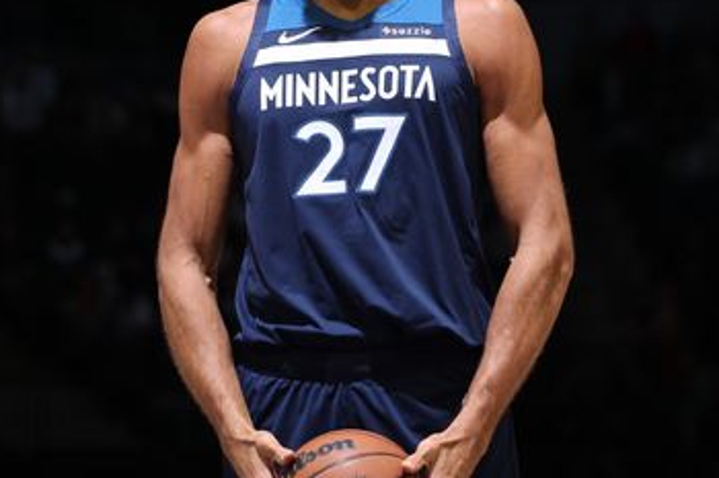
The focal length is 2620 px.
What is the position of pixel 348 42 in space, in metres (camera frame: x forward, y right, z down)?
(5.90, -0.03, -0.44)

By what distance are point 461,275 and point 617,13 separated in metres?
26.3

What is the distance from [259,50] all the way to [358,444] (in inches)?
39.3

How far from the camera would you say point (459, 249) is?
5.82 m

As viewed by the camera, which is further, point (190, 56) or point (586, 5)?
point (586, 5)

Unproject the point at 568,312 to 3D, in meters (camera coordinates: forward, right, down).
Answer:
(26.60, 2.11, 0.75)

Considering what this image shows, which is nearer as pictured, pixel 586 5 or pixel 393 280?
pixel 393 280

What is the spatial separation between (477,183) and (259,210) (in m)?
0.50

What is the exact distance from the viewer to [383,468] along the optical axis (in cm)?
542

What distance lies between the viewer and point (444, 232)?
579cm

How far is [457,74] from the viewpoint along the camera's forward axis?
5839 mm

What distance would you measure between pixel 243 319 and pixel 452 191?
56cm

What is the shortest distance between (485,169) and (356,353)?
1.78 feet

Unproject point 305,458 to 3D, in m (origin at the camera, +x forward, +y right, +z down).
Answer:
(5.50, -0.11, 0.46)

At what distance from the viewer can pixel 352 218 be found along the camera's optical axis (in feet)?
18.9

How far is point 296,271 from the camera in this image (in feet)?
19.0

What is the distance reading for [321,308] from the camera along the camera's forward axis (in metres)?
5.78

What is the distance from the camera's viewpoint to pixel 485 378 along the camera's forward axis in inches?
221

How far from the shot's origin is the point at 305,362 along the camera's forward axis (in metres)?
5.79

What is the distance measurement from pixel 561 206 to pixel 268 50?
0.75m
